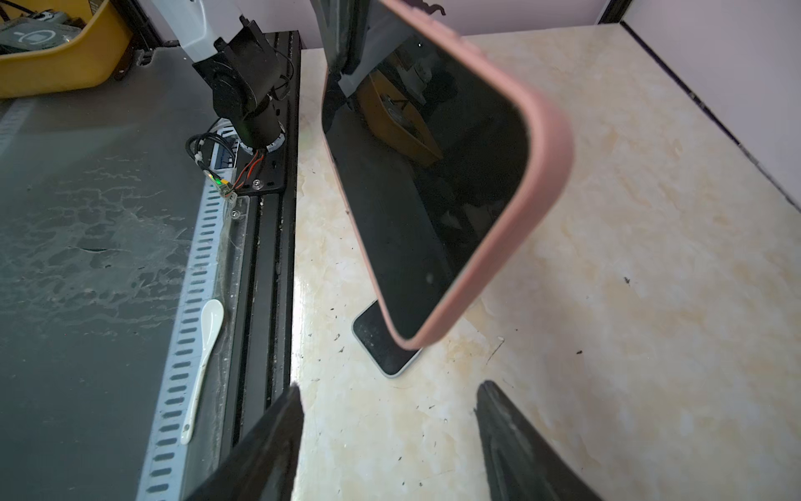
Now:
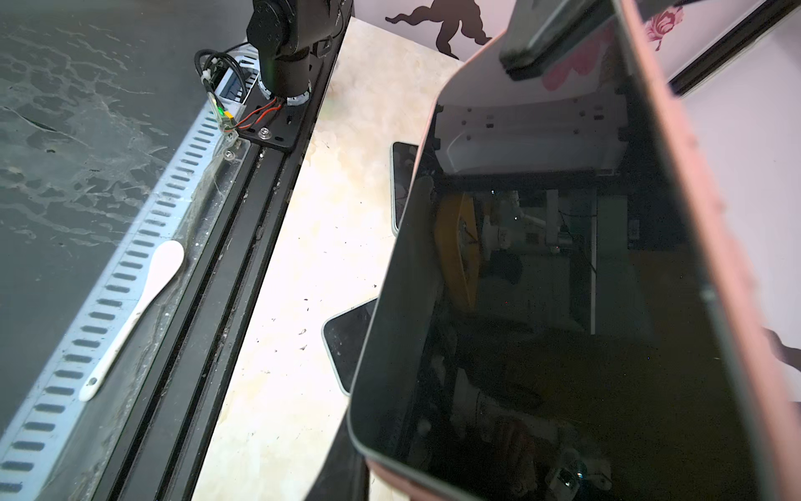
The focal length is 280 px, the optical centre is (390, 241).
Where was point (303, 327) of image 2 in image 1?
[337, 333]
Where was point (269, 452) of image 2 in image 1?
[338, 444]
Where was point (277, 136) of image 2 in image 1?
[268, 182]
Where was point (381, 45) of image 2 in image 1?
hidden
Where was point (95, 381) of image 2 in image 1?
[188, 426]
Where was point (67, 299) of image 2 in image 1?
[152, 372]
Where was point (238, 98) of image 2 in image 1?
[230, 164]
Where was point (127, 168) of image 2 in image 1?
[163, 256]
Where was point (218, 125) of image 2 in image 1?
[219, 194]
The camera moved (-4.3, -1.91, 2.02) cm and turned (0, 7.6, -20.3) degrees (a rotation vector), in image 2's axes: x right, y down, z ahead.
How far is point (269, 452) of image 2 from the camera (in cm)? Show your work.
In image 1: (338, 444)
Lens distortion: small, but non-square pixels can throw off triangulation
Estimated depth ~ 23.8 cm
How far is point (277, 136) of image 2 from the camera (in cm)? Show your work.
In image 1: (268, 182)
Lens distortion: small
With the camera's turn undone = (268, 182) rotated by (0, -7.6, 20.3) degrees = (252, 130)
Disparity in x = 252 - 277 = -25 px
Pixels from centre = 252 - 390 = -138 px
Depth = (focal length * move right - pixels from centre * move ahead) / disparity = (280 * (-4.3) - (-138) * 2.02) / (-25) = (-1204 - (-278.76)) / (-25) = -925.24 / (-25) = 37.0 cm
